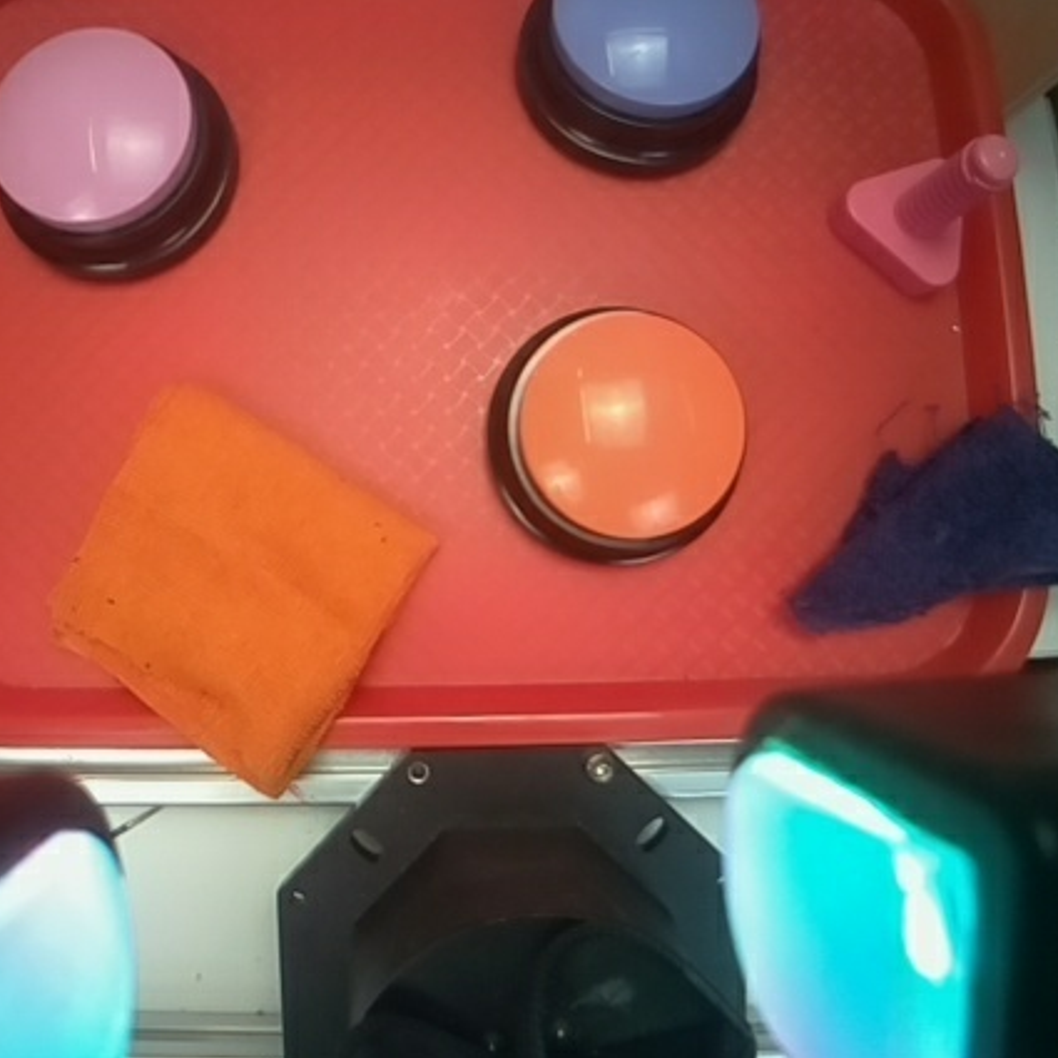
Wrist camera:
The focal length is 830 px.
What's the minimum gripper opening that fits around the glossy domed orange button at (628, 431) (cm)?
7.5 cm
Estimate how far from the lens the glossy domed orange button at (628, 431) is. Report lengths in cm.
25.5 cm
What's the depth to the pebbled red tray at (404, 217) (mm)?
291 mm
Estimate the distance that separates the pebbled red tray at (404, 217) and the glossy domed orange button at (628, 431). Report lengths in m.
0.114 m
